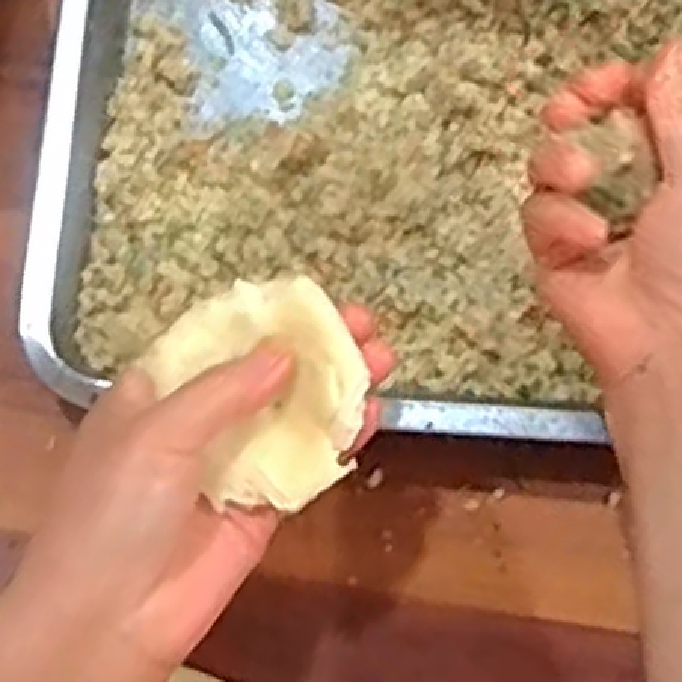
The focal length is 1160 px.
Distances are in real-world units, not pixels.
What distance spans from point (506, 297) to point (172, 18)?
209 mm

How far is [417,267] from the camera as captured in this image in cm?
50.6

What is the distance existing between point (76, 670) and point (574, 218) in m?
0.237

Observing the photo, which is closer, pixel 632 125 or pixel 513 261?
pixel 632 125

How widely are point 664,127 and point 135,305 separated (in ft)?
0.738

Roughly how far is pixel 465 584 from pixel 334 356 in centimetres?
16.1

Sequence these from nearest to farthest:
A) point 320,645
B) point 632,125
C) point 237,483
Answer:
1. point 237,483
2. point 632,125
3. point 320,645

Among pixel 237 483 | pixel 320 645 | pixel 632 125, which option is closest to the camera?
pixel 237 483

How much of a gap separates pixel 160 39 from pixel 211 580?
27.8 centimetres

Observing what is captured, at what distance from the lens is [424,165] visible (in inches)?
20.46

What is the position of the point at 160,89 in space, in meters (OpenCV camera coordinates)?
(-0.085, -0.118, 0.538)

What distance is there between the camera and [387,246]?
0.508m

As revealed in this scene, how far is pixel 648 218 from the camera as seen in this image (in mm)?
426

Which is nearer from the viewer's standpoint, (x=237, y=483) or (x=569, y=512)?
(x=237, y=483)

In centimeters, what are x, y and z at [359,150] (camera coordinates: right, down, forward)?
(0.8, -8.6, 51.8)

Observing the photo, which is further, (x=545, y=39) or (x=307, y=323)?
(x=545, y=39)

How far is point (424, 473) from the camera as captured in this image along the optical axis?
0.513 metres

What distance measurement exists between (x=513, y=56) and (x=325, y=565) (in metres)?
0.243

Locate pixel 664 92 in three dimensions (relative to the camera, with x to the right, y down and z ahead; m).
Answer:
(0.116, -0.089, 0.422)

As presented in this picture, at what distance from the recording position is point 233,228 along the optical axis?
0.503 meters

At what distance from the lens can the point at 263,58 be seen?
1.816ft

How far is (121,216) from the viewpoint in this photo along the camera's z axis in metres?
0.508

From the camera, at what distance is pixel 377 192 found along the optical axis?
511mm
